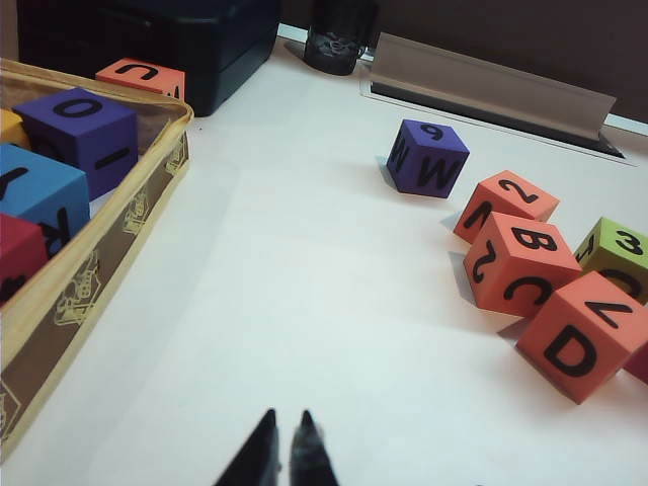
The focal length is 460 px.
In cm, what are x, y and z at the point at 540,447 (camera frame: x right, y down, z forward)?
(11.0, 10.8, 24.5)

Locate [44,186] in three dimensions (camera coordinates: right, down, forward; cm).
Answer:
(-14.4, -2.9, 23.1)

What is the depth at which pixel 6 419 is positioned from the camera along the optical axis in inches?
6.88

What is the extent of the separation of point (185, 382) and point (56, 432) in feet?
0.18

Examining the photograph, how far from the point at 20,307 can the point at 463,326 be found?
243 mm

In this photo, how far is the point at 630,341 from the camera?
0.822 feet

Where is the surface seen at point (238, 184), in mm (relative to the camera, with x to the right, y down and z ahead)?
(-76, -48, 368)

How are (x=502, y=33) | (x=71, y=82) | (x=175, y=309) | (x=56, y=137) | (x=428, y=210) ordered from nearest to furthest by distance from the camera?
(x=175, y=309) < (x=56, y=137) < (x=71, y=82) < (x=428, y=210) < (x=502, y=33)

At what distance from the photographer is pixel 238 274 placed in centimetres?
28.9

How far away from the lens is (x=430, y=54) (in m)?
0.66

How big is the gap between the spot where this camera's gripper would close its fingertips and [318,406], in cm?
14.3

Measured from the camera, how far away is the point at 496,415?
25.4cm

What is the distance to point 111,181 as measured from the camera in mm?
319

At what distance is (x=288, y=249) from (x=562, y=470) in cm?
20.5

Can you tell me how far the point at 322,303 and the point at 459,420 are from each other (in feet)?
0.34

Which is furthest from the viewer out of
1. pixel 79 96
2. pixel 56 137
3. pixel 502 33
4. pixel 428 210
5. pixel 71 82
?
pixel 502 33

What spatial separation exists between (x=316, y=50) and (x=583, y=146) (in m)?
0.39

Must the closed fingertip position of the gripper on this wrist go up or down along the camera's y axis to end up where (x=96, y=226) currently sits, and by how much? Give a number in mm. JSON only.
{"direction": "up", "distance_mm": 47}

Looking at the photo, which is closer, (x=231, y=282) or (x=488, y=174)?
(x=231, y=282)

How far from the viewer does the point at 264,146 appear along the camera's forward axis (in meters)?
0.43

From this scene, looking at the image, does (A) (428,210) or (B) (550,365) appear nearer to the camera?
(B) (550,365)

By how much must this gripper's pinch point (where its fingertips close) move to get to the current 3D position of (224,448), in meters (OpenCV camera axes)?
(-0.039, 0.052, 0.110)

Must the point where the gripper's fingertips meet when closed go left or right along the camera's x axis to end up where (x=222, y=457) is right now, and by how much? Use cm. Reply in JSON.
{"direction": "left", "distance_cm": 3.9}

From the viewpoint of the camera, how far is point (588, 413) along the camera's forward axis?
27.1cm

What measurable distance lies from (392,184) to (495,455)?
0.838 ft

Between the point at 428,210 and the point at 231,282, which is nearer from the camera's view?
the point at 231,282

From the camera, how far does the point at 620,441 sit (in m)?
0.26
